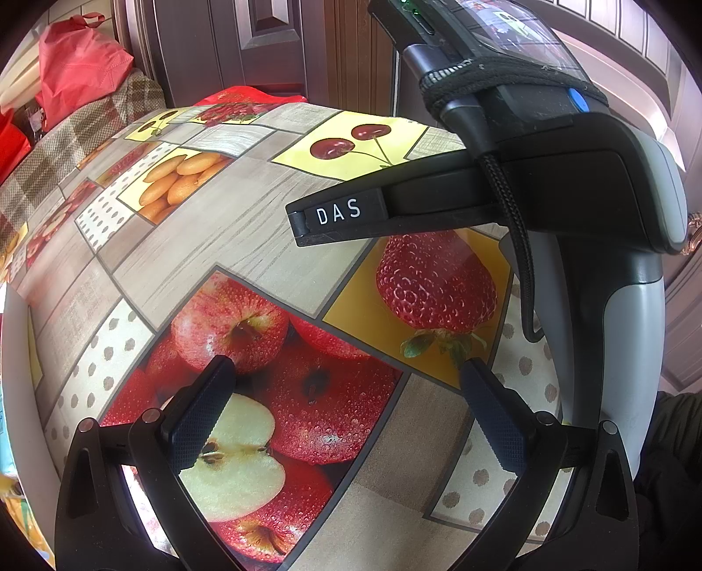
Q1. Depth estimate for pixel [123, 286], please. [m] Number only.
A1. 0.140

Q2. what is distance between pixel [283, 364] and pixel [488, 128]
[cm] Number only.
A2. 11.3

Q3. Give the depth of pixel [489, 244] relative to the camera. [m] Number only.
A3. 0.151

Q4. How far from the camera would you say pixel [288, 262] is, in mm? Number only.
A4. 145

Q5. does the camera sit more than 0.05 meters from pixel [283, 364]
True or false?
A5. true

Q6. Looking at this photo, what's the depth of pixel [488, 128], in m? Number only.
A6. 0.045

